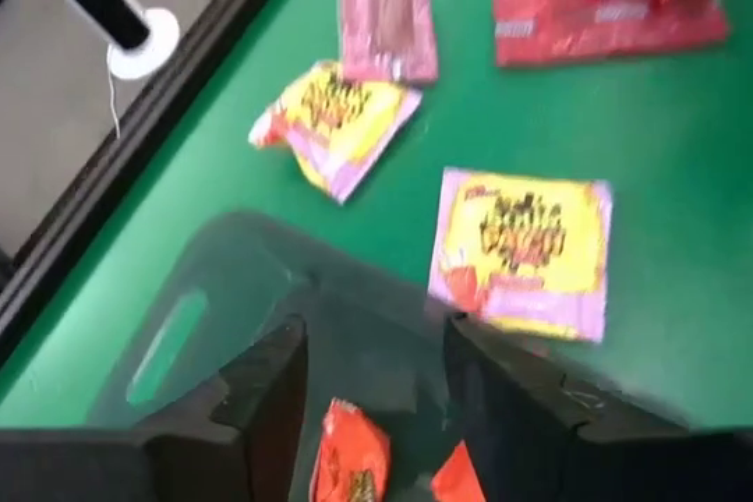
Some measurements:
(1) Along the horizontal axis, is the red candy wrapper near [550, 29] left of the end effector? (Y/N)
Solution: N
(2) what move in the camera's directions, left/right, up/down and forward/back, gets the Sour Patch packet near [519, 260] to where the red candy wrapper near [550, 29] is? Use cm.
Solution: 3.3 right, then 13.2 up, then 3.7 forward
